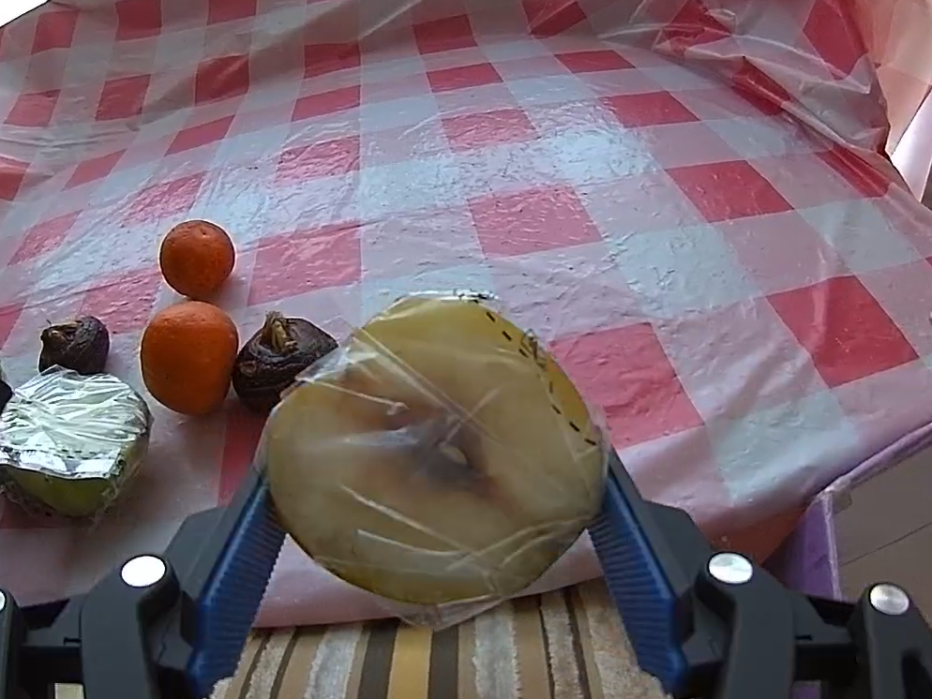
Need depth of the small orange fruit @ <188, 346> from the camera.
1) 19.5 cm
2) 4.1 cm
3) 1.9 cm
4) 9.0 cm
1) 19.5 cm
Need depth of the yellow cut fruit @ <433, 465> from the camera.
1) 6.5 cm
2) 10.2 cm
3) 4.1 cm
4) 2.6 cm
2) 10.2 cm
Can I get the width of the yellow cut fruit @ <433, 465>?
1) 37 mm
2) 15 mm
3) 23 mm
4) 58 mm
4) 58 mm
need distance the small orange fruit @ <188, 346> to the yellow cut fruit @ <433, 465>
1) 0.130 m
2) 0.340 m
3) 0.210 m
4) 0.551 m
1) 0.130 m
